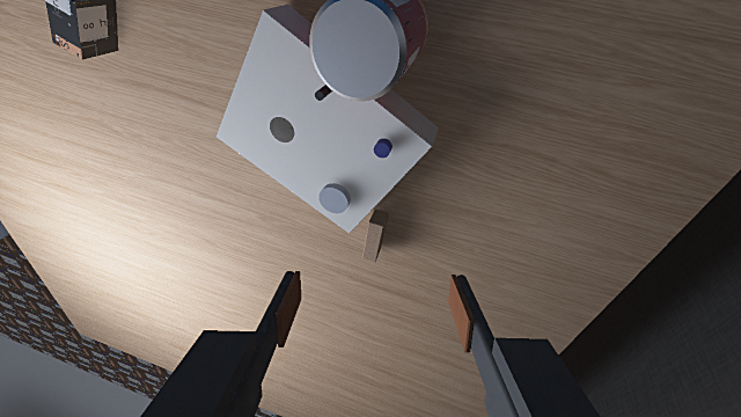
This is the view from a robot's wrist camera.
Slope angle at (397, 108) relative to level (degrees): 90 deg
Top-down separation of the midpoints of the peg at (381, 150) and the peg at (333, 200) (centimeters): 9 cm
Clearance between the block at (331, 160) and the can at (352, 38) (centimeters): 1 cm
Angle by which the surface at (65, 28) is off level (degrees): 0 deg
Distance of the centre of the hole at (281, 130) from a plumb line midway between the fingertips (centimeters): 18 cm
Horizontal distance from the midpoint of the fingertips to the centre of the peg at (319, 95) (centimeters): 11 cm
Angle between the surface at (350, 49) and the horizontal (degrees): 0 deg
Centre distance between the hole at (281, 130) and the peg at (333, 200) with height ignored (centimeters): 10 cm
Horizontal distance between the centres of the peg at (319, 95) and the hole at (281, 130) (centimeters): 8 cm
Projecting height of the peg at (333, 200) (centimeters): 1 cm
